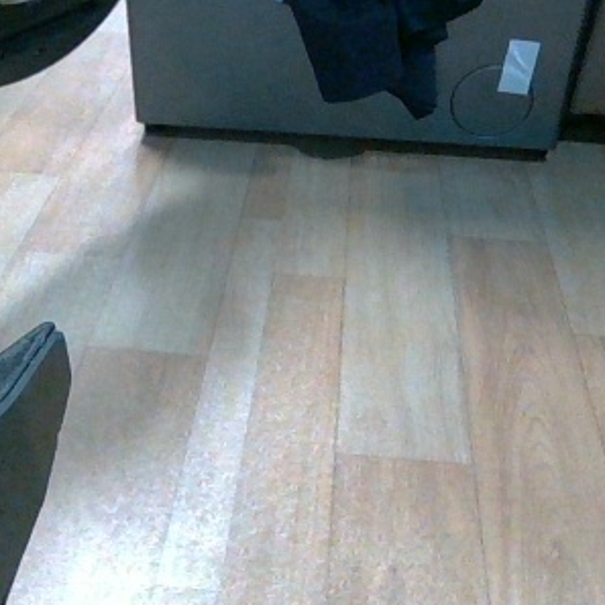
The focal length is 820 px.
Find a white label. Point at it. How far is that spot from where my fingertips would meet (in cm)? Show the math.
Where the fingertips would meet: pixel (398, 355), depth ≈ 10.2 cm
White label: pixel (522, 53), depth ≈ 107.0 cm
Forward = object depth − fingertip depth = 107.0 − 10.2 = 96.8 cm
Right of the fingertips ≈ 26.2 cm
Down from the fingertips ≈ -22.1 cm
Distance = √(forward² + right² + down²) = √(96.8² + 26.2² + (-22.1)²) = 102.7 cm
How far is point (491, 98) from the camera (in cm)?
111.4
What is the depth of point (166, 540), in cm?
67.3
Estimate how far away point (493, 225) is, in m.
1.081
